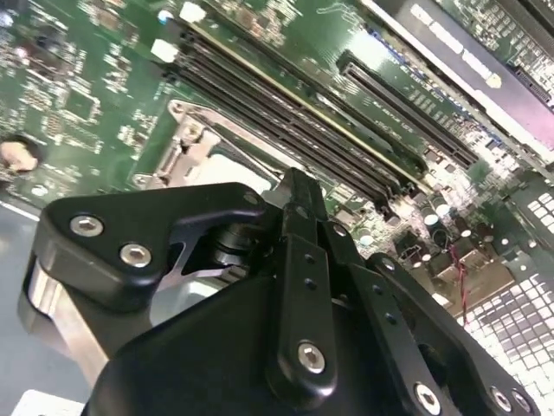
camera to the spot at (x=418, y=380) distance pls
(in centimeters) approx. 6.7 centimeters
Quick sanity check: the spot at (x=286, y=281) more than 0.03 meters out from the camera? yes
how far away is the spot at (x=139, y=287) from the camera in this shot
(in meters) approx. 0.067 meters
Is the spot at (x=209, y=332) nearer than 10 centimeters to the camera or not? yes
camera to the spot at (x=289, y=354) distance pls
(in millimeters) approx. 61 millimeters
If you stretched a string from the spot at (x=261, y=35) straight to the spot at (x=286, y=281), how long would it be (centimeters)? approx. 12.7 centimeters
